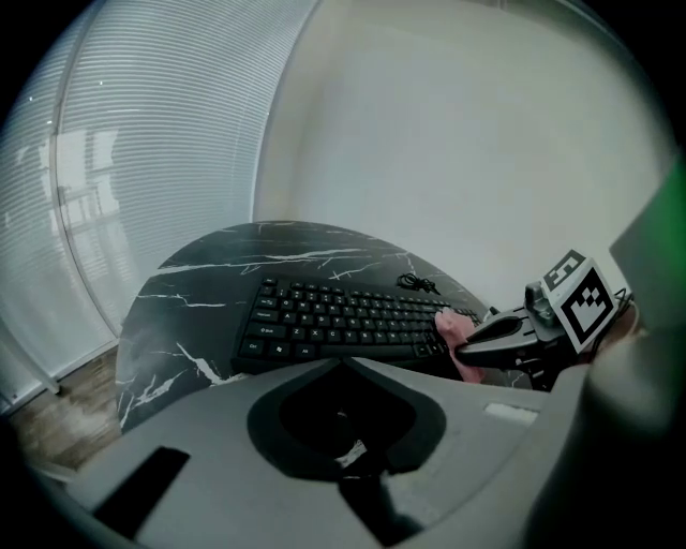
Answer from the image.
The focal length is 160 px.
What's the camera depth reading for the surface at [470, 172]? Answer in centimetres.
Somewhere near 59.4 centimeters.
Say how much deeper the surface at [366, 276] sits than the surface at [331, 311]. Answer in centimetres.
The surface at [366, 276] sits 15.5 centimeters further back.
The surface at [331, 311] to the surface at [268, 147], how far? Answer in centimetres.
Somewhere around 116.8 centimeters.
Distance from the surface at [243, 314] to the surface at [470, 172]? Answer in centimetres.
My estimate is 101.6 centimeters.
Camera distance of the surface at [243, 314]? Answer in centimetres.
Roughly 15.6 centimeters from the viewpoint.
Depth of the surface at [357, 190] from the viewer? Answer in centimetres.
It's 92.7 centimeters away.
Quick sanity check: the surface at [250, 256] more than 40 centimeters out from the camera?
No.
